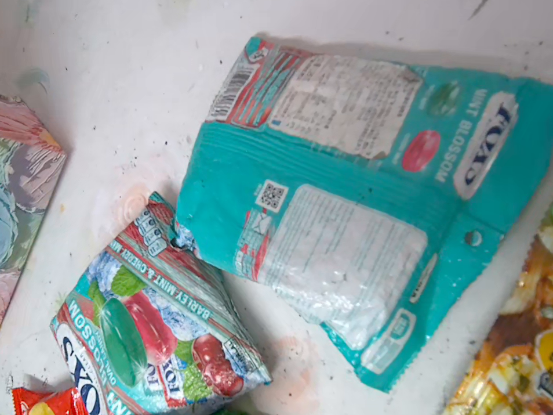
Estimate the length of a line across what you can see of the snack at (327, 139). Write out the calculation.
Real size ≈ 14.9 cm
Opposite edges: (229, 75), (495, 250)
Size in pixels = sqrt((495 - 229)^2 + (250 - 75)^2) = 318 px
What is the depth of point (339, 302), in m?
0.16
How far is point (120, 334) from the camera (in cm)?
23.8
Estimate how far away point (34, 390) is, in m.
0.34
